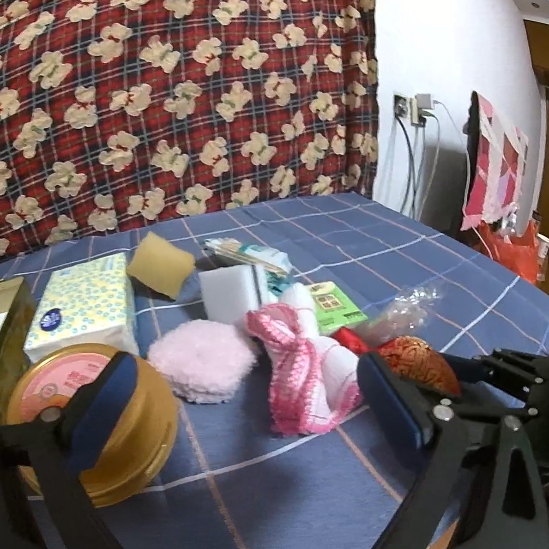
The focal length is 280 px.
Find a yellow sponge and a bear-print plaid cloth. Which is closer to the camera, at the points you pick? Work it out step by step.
Yellow sponge: at (160, 265), depth ≈ 27.7 cm
Bear-print plaid cloth: at (63, 100), depth ≈ 32.4 cm
Comparison: 27.7 < 32.4
Closer to the camera: yellow sponge
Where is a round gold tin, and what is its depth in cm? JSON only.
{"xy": [137, 448], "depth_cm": 11.4}
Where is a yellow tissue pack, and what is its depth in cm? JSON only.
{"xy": [86, 304], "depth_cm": 20.2}
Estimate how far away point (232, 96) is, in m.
0.47
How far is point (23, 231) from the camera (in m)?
0.40
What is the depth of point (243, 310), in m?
0.22
